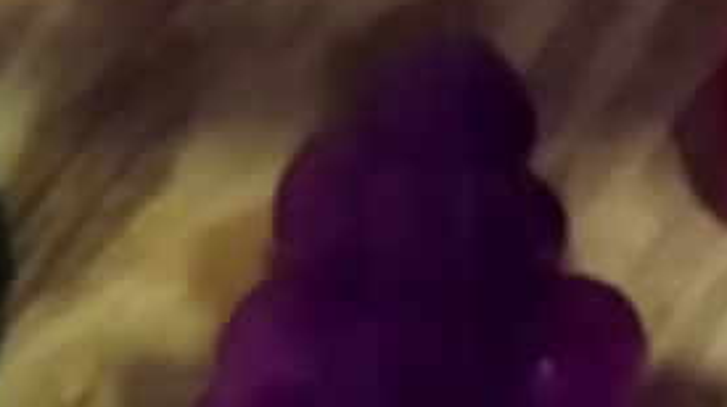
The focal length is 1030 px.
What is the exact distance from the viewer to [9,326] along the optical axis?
0.19 metres

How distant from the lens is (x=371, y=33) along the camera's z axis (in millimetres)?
160

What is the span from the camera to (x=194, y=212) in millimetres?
175

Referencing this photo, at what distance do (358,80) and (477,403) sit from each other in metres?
0.07

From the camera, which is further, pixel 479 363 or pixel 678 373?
pixel 678 373

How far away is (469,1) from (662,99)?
0.111ft

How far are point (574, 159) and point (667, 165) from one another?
0.01 metres

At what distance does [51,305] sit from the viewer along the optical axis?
0.19 metres

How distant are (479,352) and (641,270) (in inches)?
2.67

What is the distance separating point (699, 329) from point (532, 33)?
5.8 centimetres

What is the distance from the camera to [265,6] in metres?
0.16

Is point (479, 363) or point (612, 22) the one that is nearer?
point (479, 363)

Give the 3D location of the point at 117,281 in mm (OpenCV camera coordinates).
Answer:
(-45, 14, 182)

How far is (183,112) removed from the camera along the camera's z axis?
0.554ft

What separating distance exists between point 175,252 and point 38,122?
34mm

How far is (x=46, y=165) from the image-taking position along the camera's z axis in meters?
0.18

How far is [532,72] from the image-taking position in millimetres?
157

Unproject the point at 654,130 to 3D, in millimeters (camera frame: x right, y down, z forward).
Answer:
(46, -12, 157)

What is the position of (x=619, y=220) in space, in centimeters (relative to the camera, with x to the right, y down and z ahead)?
(4.1, 0.3, 16.3)

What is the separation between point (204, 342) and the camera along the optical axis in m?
0.18
